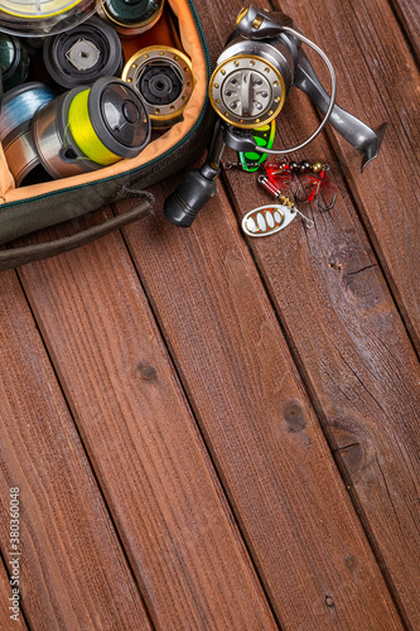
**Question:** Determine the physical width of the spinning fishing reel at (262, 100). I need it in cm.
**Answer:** 11 centimeters

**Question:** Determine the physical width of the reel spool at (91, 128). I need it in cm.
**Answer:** 5 centimeters

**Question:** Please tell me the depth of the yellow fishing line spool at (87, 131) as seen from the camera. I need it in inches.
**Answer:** 21 inches

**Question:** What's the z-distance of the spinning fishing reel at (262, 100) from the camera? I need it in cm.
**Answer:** 55 centimeters

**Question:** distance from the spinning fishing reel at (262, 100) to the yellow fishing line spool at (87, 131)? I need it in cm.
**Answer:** 11 centimeters

